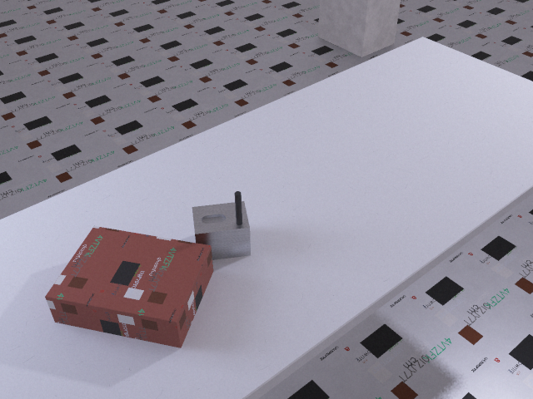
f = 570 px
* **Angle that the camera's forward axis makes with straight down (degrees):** 50 degrees
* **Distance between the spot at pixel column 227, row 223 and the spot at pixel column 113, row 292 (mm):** 230 mm
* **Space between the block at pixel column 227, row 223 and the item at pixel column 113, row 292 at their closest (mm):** 16 mm
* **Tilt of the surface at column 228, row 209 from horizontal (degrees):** 0 degrees
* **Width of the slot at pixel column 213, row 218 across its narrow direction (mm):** 22 mm
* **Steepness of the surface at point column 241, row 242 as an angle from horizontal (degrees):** 90 degrees
